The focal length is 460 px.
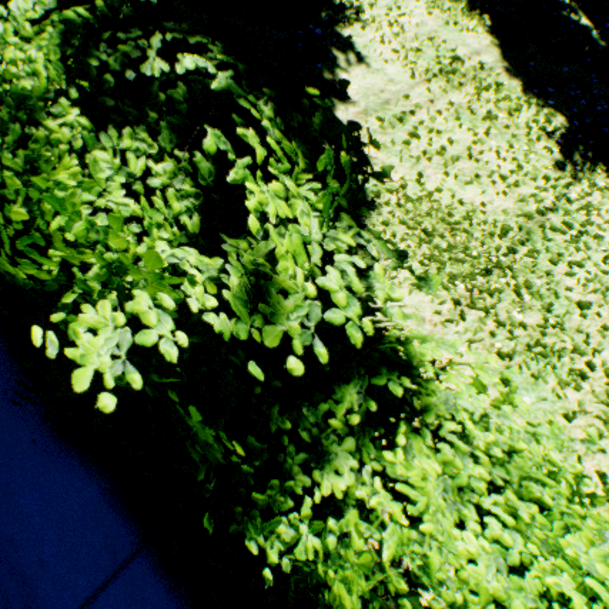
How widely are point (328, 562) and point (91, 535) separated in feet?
6.92

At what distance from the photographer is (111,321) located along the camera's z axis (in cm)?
149

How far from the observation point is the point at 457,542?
2.02 metres

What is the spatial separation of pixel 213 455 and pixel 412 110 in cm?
632

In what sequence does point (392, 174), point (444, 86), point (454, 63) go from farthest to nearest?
point (454, 63), point (444, 86), point (392, 174)

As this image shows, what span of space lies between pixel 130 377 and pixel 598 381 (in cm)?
538

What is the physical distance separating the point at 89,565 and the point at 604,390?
16.9 feet

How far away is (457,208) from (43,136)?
5308 millimetres

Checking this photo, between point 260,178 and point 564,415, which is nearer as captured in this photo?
point 260,178

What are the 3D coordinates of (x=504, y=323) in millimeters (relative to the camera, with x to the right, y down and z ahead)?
(2118, 167, 5286)

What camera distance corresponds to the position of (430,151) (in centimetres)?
634

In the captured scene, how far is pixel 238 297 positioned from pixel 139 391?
95.9 inches

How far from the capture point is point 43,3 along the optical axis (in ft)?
6.89

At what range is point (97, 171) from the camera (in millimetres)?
1804

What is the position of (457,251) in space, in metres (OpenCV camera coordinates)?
(1.75, -0.65, 5.58)

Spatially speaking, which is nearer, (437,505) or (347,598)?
(347,598)

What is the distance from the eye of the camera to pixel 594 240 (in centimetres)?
657

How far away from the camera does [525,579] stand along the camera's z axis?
1.92m

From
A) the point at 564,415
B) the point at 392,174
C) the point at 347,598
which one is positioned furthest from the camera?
the point at 392,174

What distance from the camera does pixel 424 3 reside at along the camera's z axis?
869 centimetres

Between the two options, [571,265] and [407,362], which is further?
[571,265]

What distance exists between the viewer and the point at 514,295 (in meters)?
5.59

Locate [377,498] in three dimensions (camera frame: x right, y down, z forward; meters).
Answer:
(0.27, 0.74, 1.90)
